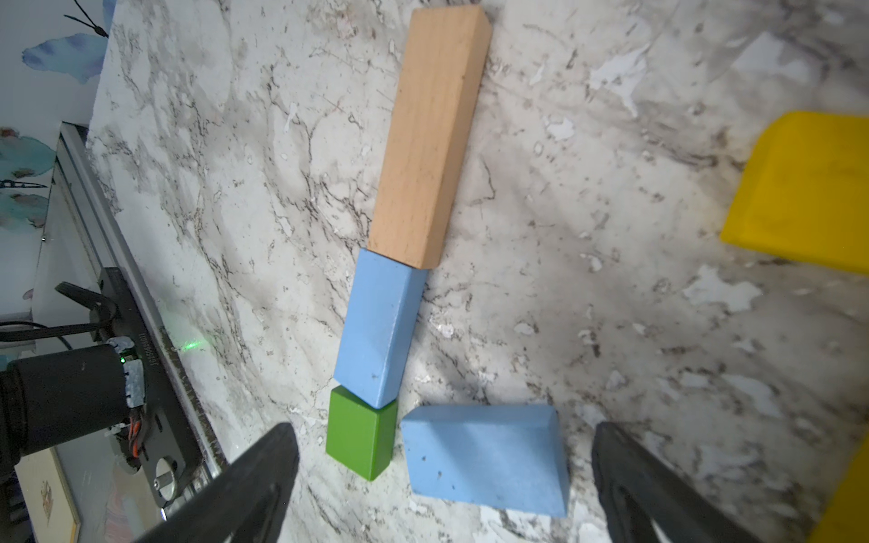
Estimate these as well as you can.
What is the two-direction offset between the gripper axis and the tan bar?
0.4 centimetres to the left and 7.8 centimetres up should do it.
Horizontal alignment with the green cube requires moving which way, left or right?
Left, that's it.
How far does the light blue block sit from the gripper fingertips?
5.0 centimetres from the fingertips.
